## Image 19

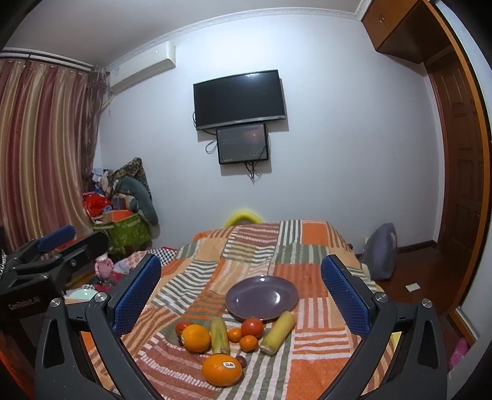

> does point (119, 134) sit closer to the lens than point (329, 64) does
No
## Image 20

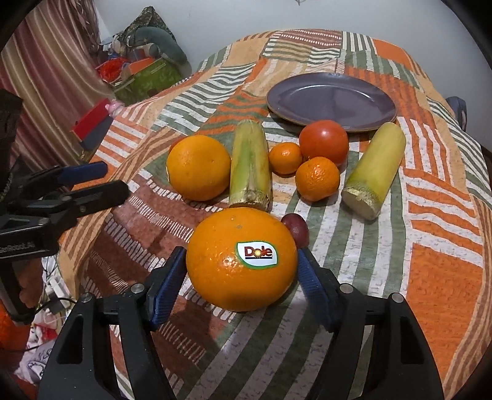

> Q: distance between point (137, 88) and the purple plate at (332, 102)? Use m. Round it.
1.5 m
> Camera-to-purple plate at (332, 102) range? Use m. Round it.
0.2 m
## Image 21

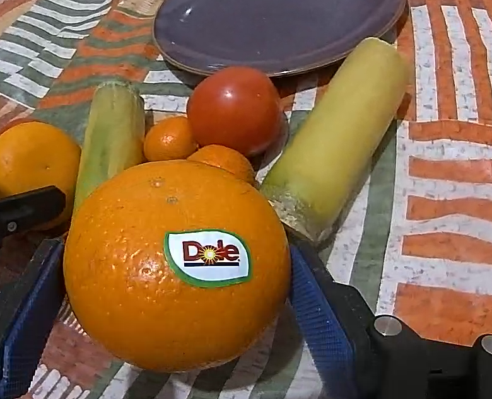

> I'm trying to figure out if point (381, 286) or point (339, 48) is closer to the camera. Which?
Point (381, 286)
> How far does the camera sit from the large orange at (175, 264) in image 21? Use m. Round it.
0.1 m
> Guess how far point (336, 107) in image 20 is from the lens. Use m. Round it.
0.2 m
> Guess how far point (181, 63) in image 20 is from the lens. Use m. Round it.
1.2 m
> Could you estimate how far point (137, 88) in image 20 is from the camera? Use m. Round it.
1.1 m
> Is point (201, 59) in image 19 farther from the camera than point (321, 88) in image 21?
Yes
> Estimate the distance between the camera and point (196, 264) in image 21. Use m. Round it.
0.1 m
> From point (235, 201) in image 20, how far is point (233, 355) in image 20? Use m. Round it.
0.1 m
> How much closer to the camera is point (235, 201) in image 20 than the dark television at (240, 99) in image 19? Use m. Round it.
1.2 m
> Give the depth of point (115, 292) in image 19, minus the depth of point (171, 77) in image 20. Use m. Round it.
-1.2 m
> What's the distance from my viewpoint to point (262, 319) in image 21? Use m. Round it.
0.1 m
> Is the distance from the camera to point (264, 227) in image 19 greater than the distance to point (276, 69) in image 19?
No
